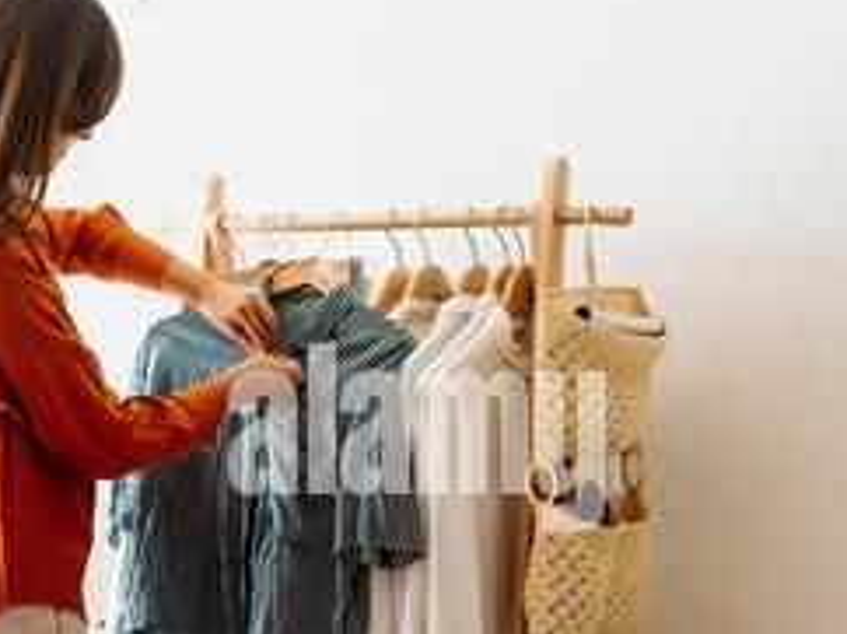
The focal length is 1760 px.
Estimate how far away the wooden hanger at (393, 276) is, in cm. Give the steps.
Opposite edges: (395, 232), (382, 313)
Real size ≈ 11.0 cm
Apparent size = √((395 − 382)² + (313 − 232)²) = 82 px
Distance = focal length × real size / apparent size = 1760 × 11.0 / 82 = 236.1 cm
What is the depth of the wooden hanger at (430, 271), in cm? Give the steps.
Opposite edges: (434, 214), (431, 302)
Real size ≈ 11.8 cm
Apparent size = √((434 − 431)² + (302 − 214)²) = 88 px
Distance = focal length × real size / apparent size = 1760 × 11.8 / 88 = 236.0 cm
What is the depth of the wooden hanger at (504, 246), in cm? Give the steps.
Opposite edges: (502, 209), (499, 299)
Real size ≈ 11.7 cm
Apparent size = √((502 − 499)² + (299 − 209)²) = 90 px
Distance = focal length × real size / apparent size = 1760 × 11.7 / 90 = 228.8 cm
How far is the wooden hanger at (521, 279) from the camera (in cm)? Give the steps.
Opposite edges: (520, 229), (513, 318)
Real size ≈ 11.4 cm
Apparent size = √((520 − 513)² + (318 − 229)²) = 89 px
Distance = focal length × real size / apparent size = 1760 × 11.4 / 89 = 225.4 cm
